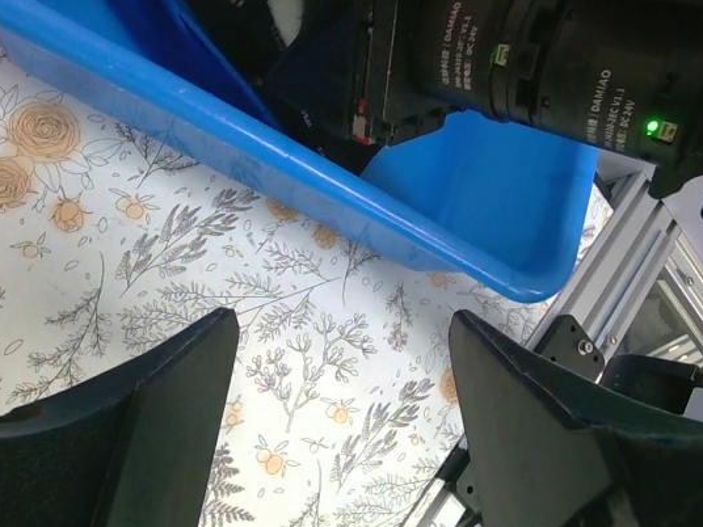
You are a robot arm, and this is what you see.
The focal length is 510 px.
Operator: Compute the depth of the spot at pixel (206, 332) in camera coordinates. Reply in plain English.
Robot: Looks like 12.2 cm.
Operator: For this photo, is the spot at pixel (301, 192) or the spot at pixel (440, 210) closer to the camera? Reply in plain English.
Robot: The spot at pixel (301, 192) is closer.
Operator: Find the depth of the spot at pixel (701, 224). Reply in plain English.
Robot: About 56.9 cm from the camera.
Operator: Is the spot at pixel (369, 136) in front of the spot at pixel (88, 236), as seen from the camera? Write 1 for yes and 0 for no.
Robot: 1
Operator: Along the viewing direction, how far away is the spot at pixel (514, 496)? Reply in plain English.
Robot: It's about 9.4 cm away.
